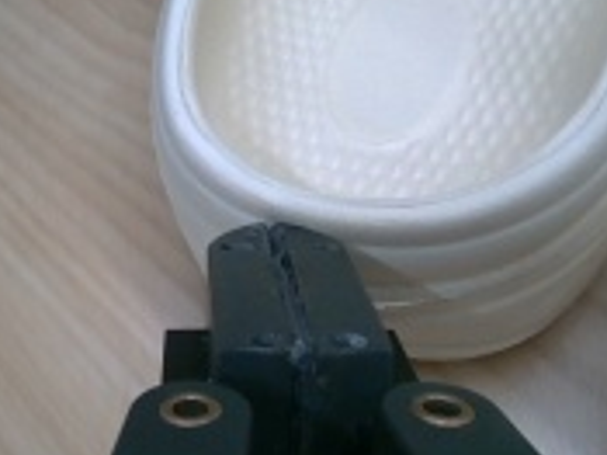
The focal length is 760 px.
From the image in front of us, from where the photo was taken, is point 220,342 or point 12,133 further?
point 12,133

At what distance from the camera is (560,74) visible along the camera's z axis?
119 millimetres

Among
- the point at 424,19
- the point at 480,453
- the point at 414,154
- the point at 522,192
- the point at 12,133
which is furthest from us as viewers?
the point at 12,133

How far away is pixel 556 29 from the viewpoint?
127 millimetres

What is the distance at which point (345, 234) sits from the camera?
3.95 inches

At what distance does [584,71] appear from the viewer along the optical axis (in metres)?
0.115

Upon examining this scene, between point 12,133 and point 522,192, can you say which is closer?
point 522,192

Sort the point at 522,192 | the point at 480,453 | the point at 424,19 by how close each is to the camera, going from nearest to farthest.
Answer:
the point at 480,453
the point at 522,192
the point at 424,19

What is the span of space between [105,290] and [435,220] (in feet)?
0.292

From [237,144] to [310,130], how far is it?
0.52 inches

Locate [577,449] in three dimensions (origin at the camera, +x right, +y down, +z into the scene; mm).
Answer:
(47, 39, 137)

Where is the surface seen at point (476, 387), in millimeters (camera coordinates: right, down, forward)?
(30, 29, 138)

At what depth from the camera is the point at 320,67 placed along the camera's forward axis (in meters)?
0.138

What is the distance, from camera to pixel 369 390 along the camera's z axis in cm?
7.8

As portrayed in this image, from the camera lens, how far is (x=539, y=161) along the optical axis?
0.097m

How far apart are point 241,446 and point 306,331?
0.017 meters

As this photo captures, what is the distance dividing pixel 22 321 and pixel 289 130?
0.248ft

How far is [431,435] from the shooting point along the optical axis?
2.76 inches

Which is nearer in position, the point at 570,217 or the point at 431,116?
the point at 570,217

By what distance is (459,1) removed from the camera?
14.1 centimetres

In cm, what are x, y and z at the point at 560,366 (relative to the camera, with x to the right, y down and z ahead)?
(4.7, 2.6, 14.5)

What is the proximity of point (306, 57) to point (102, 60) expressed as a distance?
8.1cm
